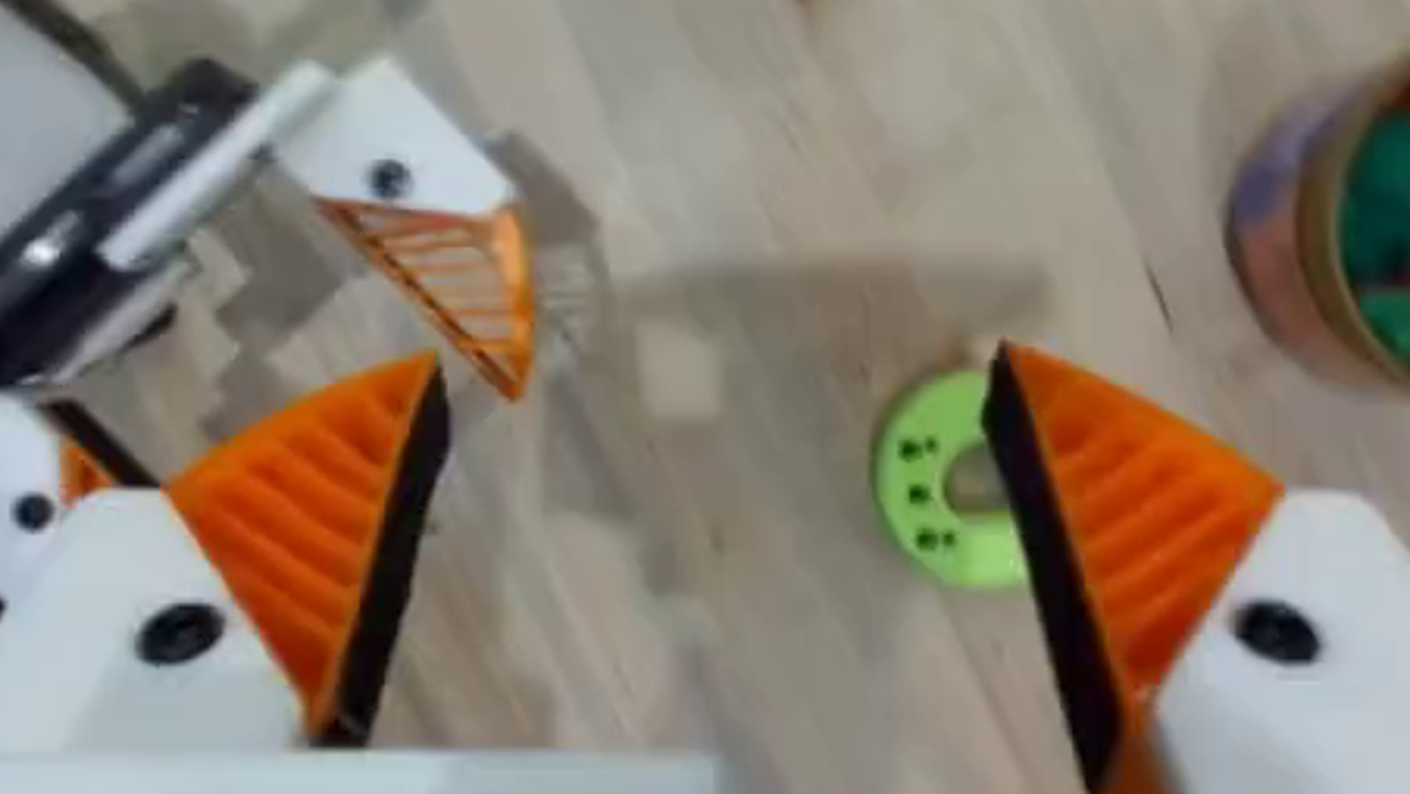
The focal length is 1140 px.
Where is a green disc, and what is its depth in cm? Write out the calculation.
Location: (958, 545)
Opposite edges: (919, 386), (961, 584)
Apparent span = sqrt((961 - 919)^2 + (584 - 386)^2) = 202 px
Real span ≈ 8.3 cm
Distance = focal length * real span / apparent span = 1140 * 8.3 / 202 = 46.8 cm
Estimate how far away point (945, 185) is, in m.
0.476
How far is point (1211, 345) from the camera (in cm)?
48.1
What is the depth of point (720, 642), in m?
0.491
